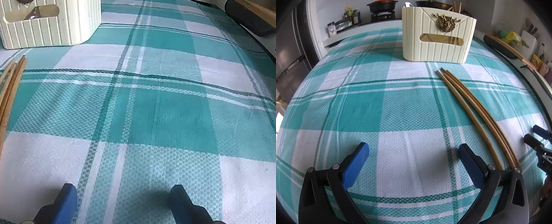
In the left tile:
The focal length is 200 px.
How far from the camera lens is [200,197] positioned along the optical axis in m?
0.117

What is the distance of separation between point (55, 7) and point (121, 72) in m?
0.136

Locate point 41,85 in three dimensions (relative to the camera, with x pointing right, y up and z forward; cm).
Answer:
(-10.3, 3.1, 19.2)

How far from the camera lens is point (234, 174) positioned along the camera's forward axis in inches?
5.15

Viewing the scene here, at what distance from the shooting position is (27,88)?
188 millimetres

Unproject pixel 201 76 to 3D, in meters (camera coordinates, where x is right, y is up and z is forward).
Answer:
(0.075, 0.044, 0.223)

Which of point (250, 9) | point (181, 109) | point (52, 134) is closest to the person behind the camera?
point (52, 134)

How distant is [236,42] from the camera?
340 millimetres

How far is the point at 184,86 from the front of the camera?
0.205 meters

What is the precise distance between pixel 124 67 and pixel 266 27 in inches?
12.21

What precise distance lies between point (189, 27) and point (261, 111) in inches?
9.38

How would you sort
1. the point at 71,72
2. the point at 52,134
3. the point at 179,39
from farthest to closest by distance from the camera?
the point at 179,39 → the point at 71,72 → the point at 52,134

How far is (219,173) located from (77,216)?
104 mm

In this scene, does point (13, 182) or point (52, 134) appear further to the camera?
point (52, 134)

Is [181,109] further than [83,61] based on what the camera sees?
No

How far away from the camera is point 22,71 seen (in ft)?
0.688

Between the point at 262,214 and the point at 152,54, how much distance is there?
220mm

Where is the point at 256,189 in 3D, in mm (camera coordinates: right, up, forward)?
(93, -56, 122)

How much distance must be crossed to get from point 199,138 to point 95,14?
0.257m

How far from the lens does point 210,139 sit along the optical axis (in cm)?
15.4

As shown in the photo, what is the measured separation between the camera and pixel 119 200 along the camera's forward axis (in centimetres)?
11.3

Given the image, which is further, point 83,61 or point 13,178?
point 83,61

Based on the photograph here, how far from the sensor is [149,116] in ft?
0.550
